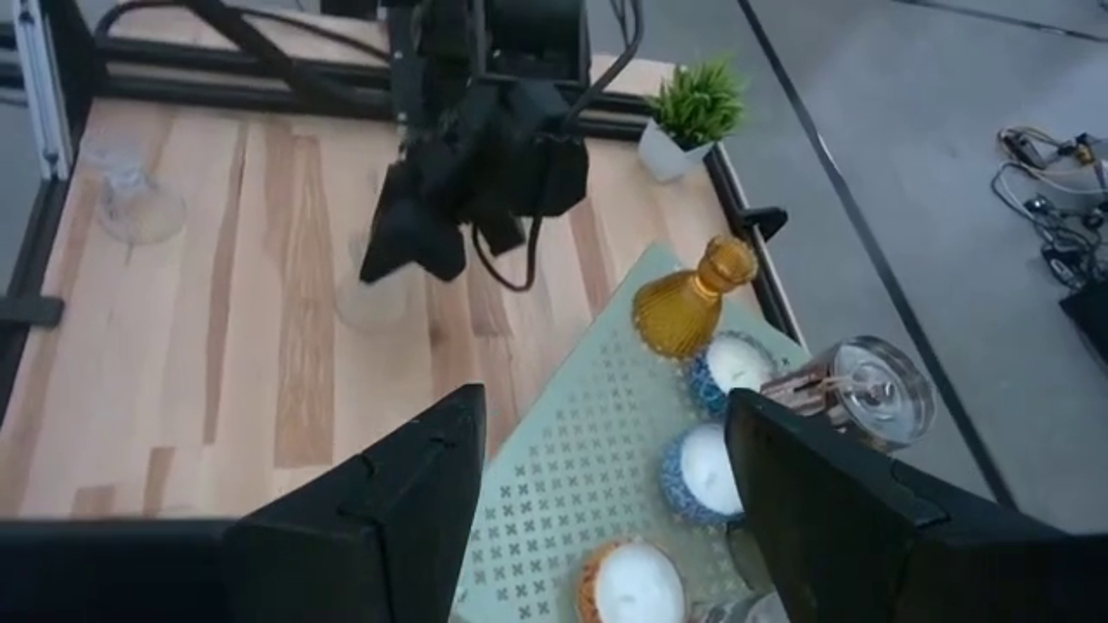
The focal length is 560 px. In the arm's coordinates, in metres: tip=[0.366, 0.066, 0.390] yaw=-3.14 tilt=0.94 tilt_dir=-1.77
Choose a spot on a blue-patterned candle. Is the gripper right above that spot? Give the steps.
Blue-patterned candle: at (698, 481)
Going straight down, the gripper lands at: (432, 599)
Gap right in the image ≈ 0.142 m
Gap up in the image ≈ 0.055 m
Image right, in the arm's axes = (cos(yaw), sin(yaw)) = (cos(-3.14), sin(-3.14)) = (-1.000, -0.002)
Image up, in the arm's axes = (-sin(yaw), cos(yaw)) = (0.002, -1.000)
Move = gap right × image right + gap up × image up = 0.142 × (-1.000, -0.002) + 0.055 × (0.002, -1.000) = (-0.142, -0.055) m
New position = tip + move = (0.366, 0.066) + (-0.142, -0.055) = (0.224, 0.011) m
Length of the move = √((-0.142)² + (-0.055)²) = 0.152 m
Lined up (within 0.02 m)? 0.152 ≥ 0.02, so no
